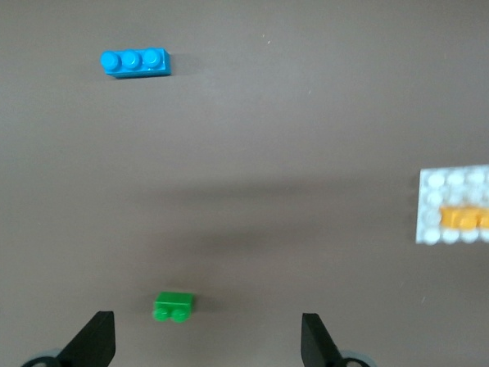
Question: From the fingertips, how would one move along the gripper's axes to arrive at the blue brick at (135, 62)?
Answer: Left 127 mm; up 236 mm; forward 319 mm

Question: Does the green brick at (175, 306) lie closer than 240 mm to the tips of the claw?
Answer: No

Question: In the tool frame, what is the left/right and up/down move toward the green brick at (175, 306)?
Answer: Left 87 mm; down 164 mm

